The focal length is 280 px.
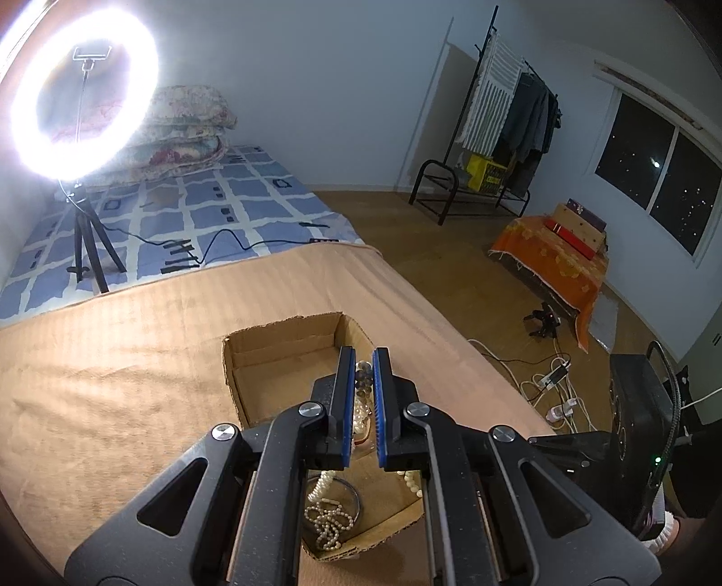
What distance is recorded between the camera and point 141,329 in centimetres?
31.0

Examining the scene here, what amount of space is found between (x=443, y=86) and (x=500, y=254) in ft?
4.509

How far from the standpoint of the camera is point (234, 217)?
0.646 metres

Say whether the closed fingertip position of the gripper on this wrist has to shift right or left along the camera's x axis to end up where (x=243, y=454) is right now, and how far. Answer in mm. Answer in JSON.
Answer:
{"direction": "left", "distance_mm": 32}

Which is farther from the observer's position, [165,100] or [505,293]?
[505,293]

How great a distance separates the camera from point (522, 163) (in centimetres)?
197.9

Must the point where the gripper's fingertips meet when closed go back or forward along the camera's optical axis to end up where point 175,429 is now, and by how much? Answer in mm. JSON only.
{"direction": "forward", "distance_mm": 102}

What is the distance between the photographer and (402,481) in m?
0.253

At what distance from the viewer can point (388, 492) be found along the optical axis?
240 mm

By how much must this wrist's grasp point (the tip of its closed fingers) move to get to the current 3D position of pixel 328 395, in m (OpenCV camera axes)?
(-0.011, 0.002, -0.042)

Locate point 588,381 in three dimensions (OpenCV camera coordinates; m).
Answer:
(1.057, 0.449, 0.918)

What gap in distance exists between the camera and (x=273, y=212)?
0.711 m

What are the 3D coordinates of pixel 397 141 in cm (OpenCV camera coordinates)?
(26.8, -106.0, 185.3)

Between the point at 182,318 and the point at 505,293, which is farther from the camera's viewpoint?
the point at 505,293

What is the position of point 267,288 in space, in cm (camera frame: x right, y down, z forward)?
(-15.9, 0.6, 45.5)

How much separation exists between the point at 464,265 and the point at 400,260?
0.391 metres

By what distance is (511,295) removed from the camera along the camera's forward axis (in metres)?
1.334

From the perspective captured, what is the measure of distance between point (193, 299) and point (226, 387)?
167 mm

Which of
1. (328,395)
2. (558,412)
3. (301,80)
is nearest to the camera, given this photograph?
(328,395)

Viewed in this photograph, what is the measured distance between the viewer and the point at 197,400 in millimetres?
272

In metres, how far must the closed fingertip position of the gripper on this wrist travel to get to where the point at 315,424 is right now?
0.061

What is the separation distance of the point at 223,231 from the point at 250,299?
26.1 centimetres

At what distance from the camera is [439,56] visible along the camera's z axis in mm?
1475

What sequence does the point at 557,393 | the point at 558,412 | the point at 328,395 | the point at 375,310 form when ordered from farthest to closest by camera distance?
the point at 557,393
the point at 558,412
the point at 375,310
the point at 328,395

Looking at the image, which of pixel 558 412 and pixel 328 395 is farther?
pixel 558 412

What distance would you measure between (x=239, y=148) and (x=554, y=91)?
3.084 m

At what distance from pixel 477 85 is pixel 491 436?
199.6cm
